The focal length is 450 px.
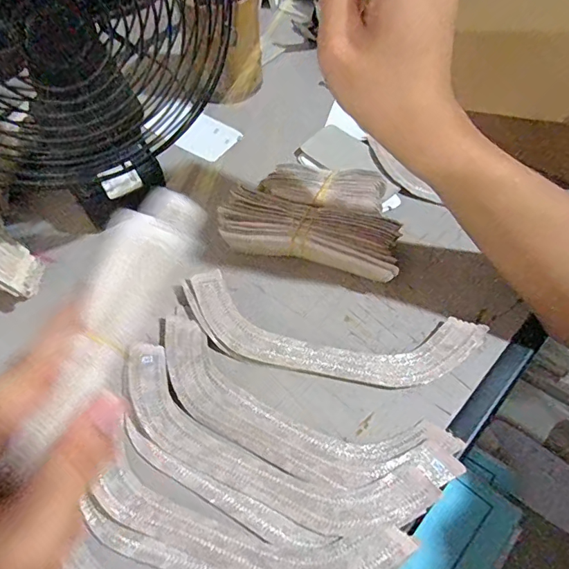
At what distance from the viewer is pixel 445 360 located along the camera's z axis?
12.75 inches

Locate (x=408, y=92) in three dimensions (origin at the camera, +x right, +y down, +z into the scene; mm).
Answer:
(66, -102, 242)

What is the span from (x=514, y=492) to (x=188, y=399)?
0.940ft

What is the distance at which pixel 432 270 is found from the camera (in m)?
0.37

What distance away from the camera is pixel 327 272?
1.221 feet

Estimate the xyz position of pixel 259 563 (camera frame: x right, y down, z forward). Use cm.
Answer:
(-1.4, 15.9, 25.9)

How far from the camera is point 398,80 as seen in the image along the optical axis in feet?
0.78

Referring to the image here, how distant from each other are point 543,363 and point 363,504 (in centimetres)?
25.7

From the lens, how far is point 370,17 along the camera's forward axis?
0.23 metres

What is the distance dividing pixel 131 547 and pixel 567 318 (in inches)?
12.22

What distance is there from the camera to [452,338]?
0.33 metres

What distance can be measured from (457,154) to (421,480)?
19.6cm

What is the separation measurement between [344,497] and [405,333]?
0.417 ft

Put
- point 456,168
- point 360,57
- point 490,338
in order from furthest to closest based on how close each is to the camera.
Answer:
1. point 490,338
2. point 456,168
3. point 360,57

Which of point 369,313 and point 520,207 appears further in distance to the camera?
point 369,313

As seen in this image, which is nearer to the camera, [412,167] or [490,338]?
[412,167]

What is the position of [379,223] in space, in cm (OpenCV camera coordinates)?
(7.6, -4.8, 36.3)

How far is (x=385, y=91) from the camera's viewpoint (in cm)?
23.9

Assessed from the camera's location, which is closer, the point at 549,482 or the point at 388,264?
the point at 388,264

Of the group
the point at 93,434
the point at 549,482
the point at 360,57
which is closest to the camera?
the point at 93,434

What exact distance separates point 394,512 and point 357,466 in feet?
0.11

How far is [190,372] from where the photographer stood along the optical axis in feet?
1.04

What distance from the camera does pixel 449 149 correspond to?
0.860 ft
